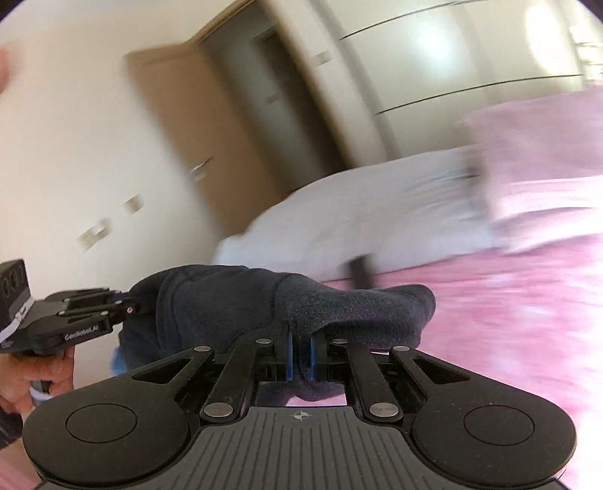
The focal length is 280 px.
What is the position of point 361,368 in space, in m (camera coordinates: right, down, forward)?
(0.019, 0.030, 0.079)

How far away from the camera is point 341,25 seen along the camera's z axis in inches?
57.02

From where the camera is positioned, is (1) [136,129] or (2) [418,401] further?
(1) [136,129]

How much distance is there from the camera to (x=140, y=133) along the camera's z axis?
1582mm

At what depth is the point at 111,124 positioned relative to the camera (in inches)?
55.13

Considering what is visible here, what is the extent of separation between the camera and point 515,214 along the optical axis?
0.54 m

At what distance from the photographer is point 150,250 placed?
1624mm

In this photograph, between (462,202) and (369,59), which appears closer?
(462,202)

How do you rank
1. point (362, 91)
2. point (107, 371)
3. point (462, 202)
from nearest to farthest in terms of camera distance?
point (462, 202), point (107, 371), point (362, 91)

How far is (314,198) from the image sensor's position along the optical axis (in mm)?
1173

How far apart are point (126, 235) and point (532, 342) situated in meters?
1.91

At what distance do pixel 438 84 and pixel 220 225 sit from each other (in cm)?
197.1

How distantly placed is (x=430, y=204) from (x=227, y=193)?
65.00 inches

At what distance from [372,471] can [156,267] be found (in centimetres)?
185.4

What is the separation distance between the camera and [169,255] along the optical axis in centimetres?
173.5

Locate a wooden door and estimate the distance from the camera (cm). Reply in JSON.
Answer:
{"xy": [210, 124], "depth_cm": 200.3}

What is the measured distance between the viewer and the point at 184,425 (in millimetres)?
51

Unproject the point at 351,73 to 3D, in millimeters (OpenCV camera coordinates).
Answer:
(390, -1417, 1700)
